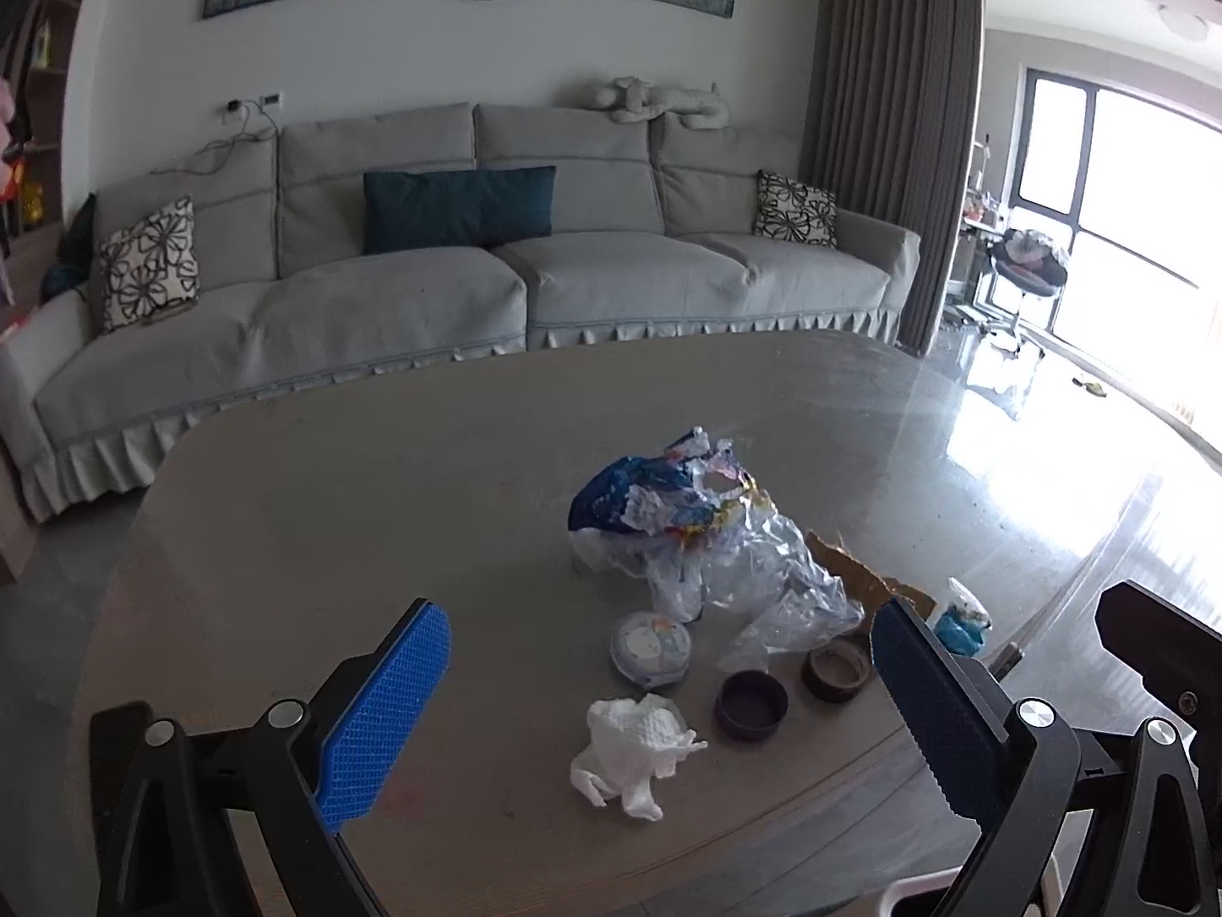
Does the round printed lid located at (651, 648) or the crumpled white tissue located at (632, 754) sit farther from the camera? round printed lid
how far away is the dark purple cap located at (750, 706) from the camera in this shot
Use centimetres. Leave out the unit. 30.3
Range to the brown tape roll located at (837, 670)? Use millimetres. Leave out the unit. 329
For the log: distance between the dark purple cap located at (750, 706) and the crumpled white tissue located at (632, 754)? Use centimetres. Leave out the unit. 9.5
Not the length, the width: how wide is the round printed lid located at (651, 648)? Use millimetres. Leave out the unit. 53
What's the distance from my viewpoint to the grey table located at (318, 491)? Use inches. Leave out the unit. 17.0
